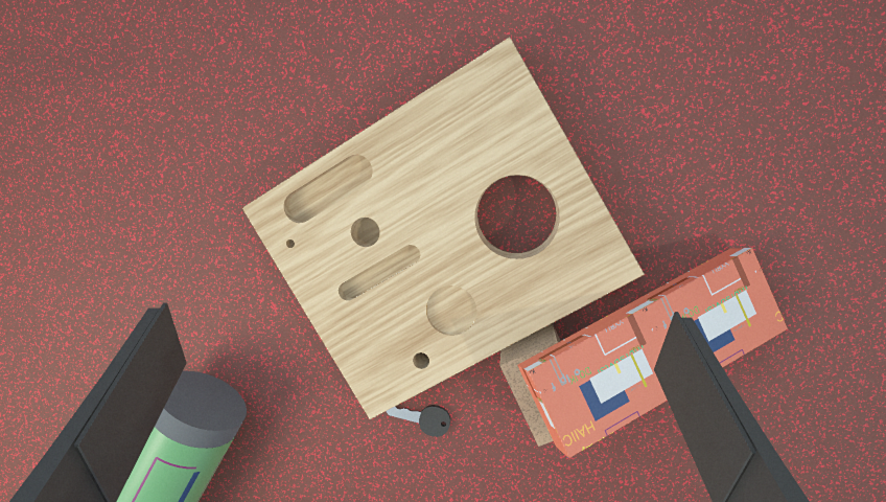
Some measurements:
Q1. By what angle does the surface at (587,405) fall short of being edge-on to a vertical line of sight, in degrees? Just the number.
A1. 70

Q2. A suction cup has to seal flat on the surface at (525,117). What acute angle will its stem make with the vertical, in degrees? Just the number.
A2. 0

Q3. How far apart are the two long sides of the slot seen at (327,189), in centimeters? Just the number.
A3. 2.1

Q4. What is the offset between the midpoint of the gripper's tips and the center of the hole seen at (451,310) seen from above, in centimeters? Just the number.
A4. 5.5

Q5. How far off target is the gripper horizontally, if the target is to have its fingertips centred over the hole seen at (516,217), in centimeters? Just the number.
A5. 2.4

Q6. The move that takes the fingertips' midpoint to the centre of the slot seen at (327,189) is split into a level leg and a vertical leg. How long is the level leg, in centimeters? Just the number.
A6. 10.6

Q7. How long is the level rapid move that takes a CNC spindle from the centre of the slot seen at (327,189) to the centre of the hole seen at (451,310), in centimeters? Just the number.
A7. 11.4

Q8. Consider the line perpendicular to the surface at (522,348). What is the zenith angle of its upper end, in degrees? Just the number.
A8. 90

